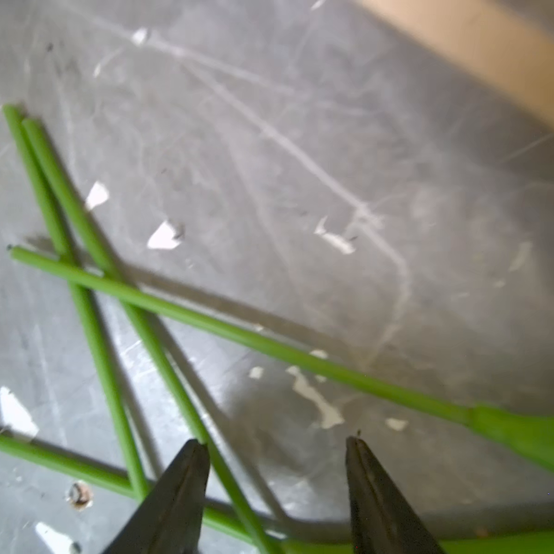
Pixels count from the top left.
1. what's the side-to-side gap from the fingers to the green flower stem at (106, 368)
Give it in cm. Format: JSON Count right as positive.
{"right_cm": -6.0}
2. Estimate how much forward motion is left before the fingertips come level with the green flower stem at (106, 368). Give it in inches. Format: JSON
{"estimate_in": 1.0}
